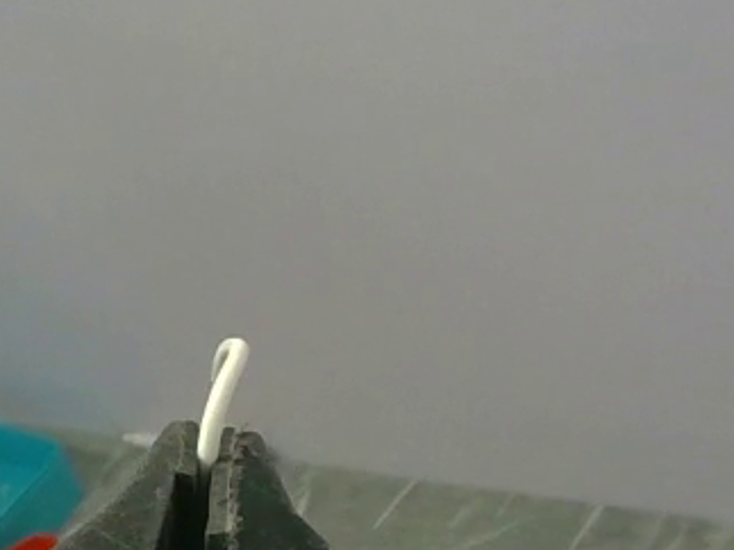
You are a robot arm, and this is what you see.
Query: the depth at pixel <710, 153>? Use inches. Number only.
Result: 23.7
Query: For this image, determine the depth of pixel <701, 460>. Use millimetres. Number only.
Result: 736
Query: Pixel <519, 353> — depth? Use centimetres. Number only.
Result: 73.1
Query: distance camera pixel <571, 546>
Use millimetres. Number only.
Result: 759
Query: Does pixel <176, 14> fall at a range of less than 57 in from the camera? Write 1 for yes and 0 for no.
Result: 1
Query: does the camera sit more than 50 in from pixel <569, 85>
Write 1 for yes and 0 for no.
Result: 0
